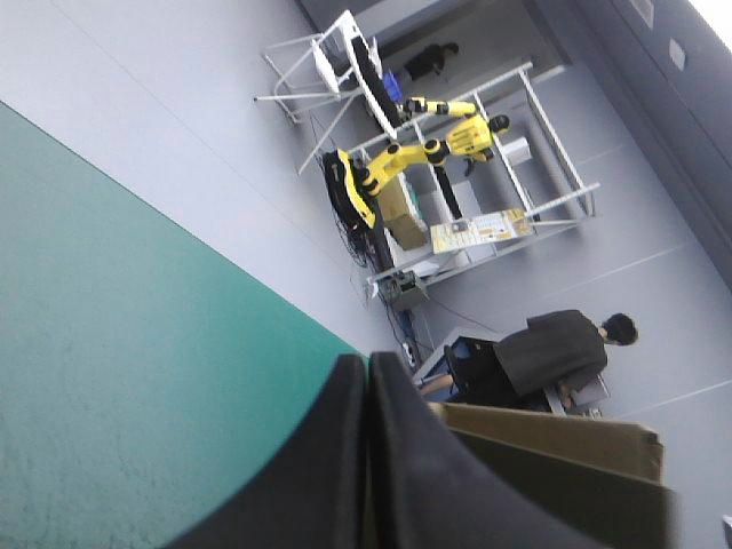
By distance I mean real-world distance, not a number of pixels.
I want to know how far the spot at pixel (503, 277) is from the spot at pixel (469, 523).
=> 3.7 metres
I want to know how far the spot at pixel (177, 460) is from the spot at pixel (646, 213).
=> 3.6 metres
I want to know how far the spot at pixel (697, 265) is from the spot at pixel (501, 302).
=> 1.1 metres
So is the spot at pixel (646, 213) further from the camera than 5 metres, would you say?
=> no
